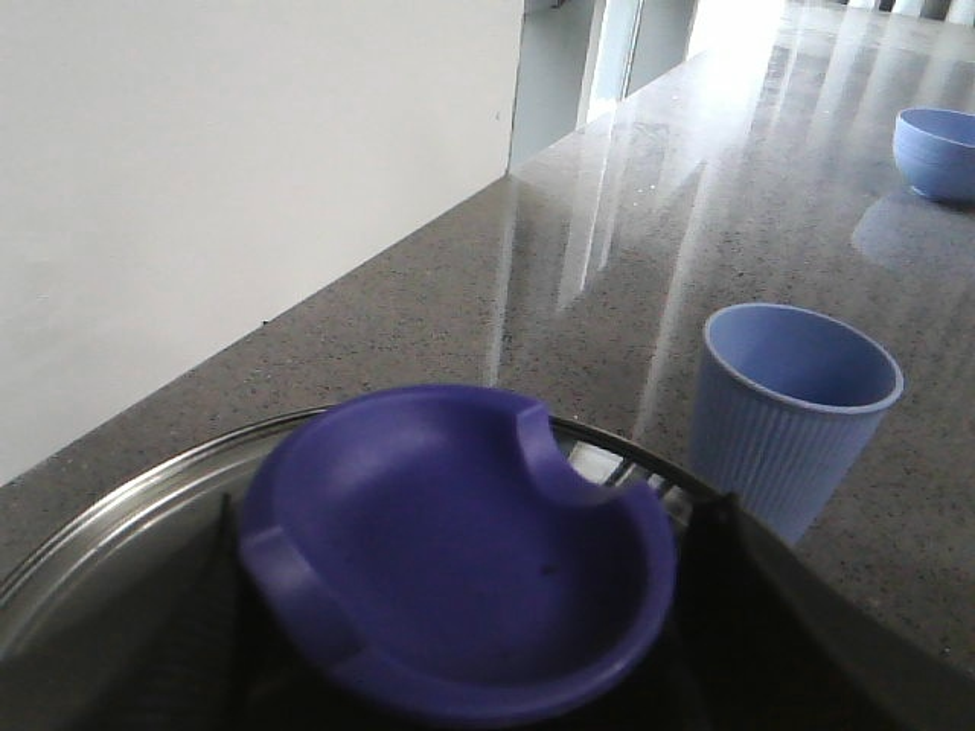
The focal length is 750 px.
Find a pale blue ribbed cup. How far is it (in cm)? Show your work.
Pixel: (791, 404)
Endpoints: (703, 353), (856, 459)
Size in the image = √((856 - 703)² + (459 - 353)²) = 186 px
Actual size ≈ 7.7 cm
Depth = focal length · actual size / size in the image = 750 · 7.7 / 186 = 31.0 cm
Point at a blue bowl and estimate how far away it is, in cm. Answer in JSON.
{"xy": [937, 154], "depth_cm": 75.1}
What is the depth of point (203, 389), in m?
0.421
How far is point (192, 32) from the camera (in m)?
0.360
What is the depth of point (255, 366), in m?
0.442
